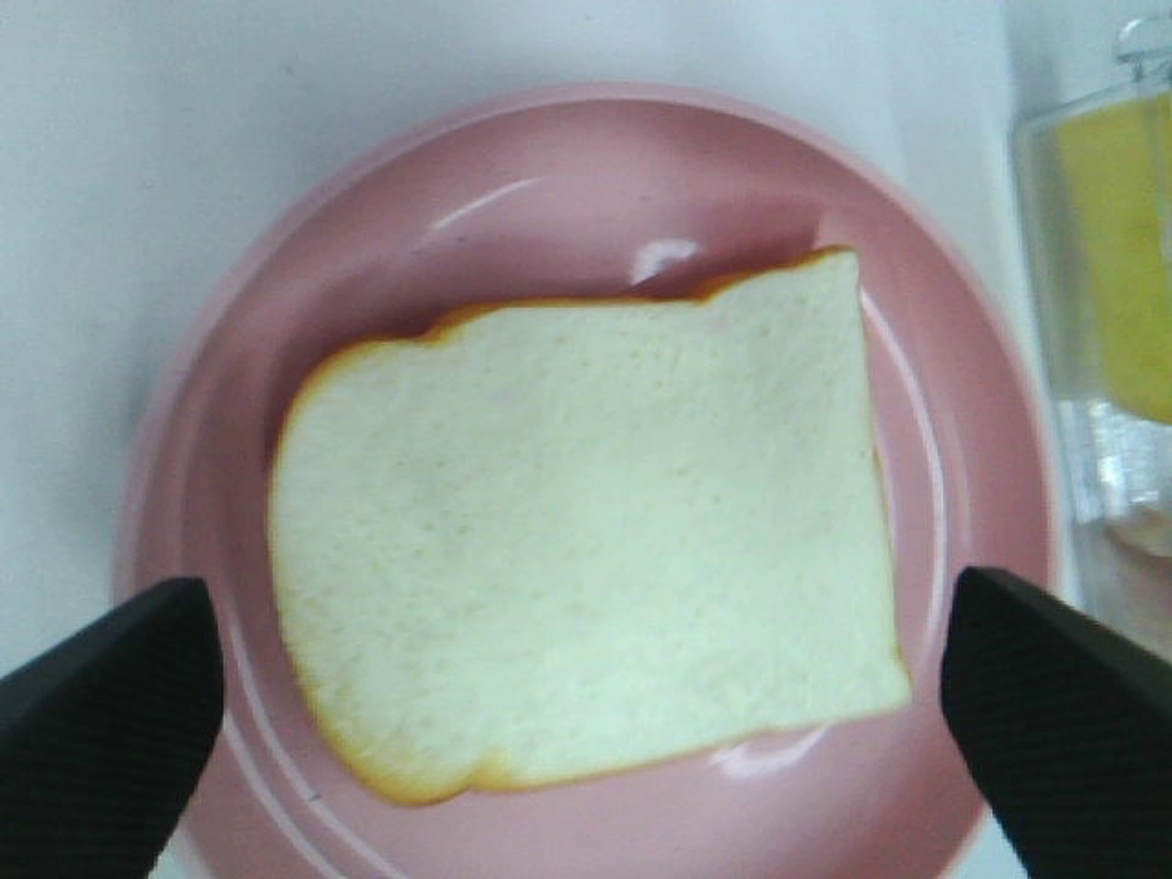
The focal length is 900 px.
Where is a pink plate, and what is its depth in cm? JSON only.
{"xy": [579, 191], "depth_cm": 19.4}
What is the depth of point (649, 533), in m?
0.186
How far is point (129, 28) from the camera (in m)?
0.172
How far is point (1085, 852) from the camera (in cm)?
9.3
